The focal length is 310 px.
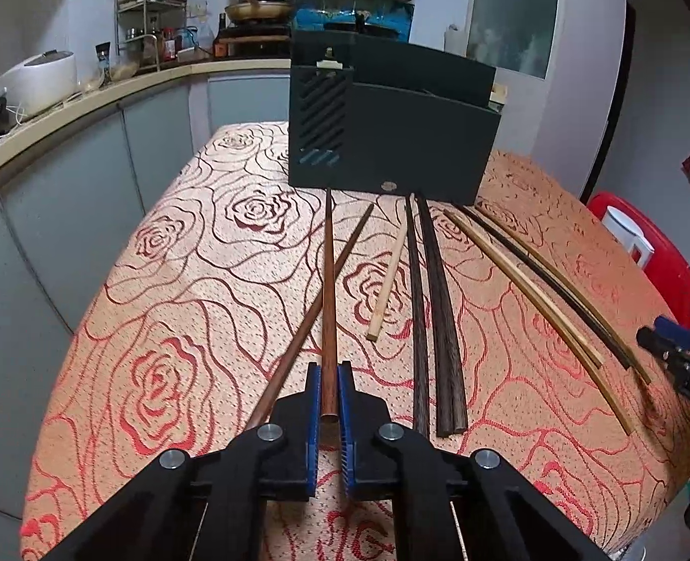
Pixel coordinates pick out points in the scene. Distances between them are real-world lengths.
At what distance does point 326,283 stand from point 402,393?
0.082 meters

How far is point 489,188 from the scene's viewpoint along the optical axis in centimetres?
38.5

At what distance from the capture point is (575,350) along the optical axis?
7.21 inches

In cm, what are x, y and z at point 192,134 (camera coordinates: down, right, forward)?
(-59.0, -59.5, 103.3)

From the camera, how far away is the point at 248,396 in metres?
0.141

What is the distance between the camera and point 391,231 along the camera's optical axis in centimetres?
26.6

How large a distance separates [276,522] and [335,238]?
0.202 meters

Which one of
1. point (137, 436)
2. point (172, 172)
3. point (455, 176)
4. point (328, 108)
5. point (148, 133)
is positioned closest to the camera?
point (137, 436)

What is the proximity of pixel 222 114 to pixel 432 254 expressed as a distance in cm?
110.7

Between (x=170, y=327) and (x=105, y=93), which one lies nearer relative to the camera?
(x=170, y=327)

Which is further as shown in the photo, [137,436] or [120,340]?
[120,340]

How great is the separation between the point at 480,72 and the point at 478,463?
1.158 ft

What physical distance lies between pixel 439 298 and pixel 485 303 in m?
0.041

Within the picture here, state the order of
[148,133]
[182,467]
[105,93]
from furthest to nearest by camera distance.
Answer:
[148,133], [105,93], [182,467]

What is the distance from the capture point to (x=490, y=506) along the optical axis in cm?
5.0

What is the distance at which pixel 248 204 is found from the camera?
27.5 centimetres

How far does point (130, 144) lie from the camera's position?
0.629 m

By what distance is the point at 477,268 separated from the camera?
242 mm

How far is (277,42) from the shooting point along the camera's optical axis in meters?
0.960

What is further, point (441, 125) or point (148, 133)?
point (148, 133)

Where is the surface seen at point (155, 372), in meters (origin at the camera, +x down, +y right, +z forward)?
(0.049, -0.102, 0.141)

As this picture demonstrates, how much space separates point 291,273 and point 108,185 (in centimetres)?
68.6

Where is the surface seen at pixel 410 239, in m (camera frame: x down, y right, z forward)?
(-0.035, 0.055, 0.257)
